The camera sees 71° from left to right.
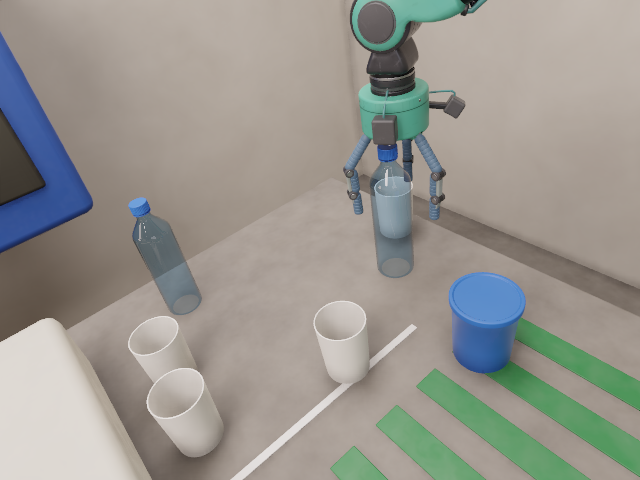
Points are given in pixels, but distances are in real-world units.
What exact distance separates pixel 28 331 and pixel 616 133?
5.649ft

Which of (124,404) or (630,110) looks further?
(630,110)

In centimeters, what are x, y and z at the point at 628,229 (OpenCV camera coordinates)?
(111.8, -3.8, 163.8)

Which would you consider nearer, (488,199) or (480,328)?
(480,328)

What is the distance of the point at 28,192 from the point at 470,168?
5.598ft

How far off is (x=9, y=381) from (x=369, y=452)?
19.46 inches

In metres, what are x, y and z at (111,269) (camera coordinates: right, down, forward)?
(-0.884, 0.125, 1.917)

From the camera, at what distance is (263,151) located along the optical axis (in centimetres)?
218.1

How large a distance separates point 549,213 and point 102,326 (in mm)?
1705

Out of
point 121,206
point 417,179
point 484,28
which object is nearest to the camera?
point 484,28

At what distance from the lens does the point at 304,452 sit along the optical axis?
61.5 centimetres

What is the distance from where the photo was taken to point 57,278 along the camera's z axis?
1.785 meters

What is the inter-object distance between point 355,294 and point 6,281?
1482 mm

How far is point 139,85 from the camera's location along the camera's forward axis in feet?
5.577

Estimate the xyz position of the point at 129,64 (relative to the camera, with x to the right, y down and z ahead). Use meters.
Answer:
(-0.695, -0.640, 1.649)

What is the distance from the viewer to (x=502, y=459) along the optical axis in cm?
56.8

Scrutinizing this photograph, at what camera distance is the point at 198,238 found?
2.137 m

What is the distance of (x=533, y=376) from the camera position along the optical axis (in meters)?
0.648

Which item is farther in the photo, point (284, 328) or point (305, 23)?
point (305, 23)

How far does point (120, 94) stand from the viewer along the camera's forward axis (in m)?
1.670

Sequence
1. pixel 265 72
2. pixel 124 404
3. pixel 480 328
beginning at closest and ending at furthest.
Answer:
1. pixel 480 328
2. pixel 124 404
3. pixel 265 72

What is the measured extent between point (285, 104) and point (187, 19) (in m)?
0.586

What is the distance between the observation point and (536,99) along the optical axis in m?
1.660
